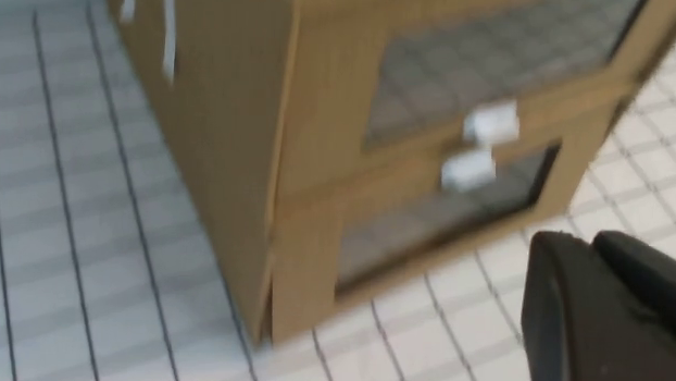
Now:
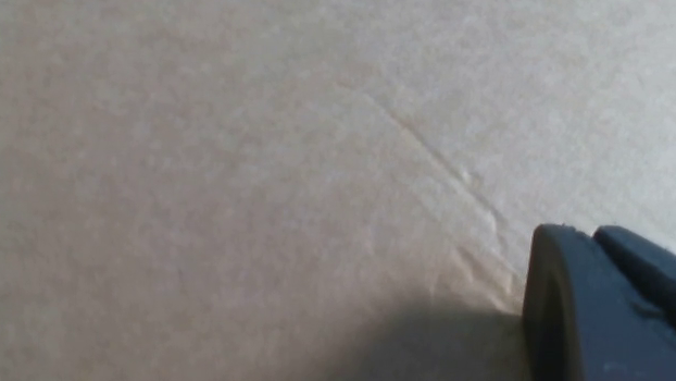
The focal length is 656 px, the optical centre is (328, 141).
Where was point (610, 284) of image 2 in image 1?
on the gripper
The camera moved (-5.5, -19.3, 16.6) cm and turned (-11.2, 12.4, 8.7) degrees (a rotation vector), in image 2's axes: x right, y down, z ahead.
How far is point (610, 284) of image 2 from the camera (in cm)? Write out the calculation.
Same point in image 1: it moves with the camera, so can't triangulate
Depth by eye ~ 9.3 cm
